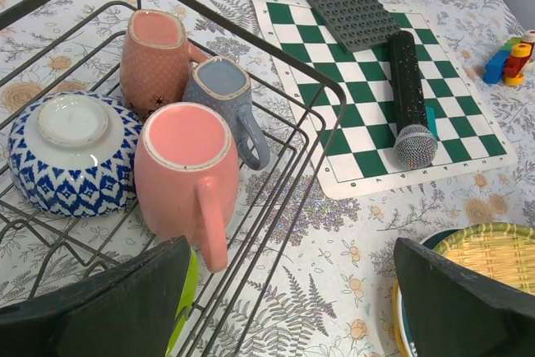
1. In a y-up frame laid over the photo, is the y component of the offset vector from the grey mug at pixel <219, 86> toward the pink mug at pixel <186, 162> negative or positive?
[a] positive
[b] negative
b
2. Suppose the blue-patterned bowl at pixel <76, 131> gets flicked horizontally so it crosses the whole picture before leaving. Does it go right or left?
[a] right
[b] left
a
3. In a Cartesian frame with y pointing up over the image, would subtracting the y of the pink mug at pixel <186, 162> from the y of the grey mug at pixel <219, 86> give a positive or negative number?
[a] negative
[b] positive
b
